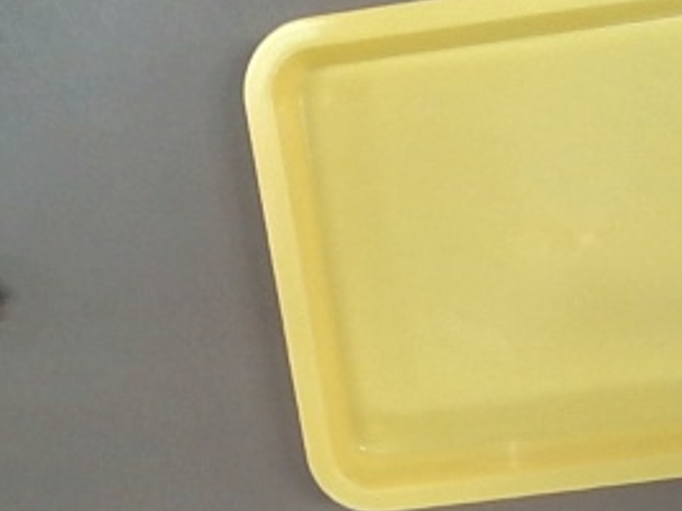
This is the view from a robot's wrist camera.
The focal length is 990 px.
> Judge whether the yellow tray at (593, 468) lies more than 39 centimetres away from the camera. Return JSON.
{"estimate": true}
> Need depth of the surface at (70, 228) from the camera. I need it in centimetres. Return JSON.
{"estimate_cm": 55.7}
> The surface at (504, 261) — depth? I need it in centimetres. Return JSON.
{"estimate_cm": 53.7}
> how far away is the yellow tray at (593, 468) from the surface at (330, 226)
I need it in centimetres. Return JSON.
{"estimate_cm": 19.6}
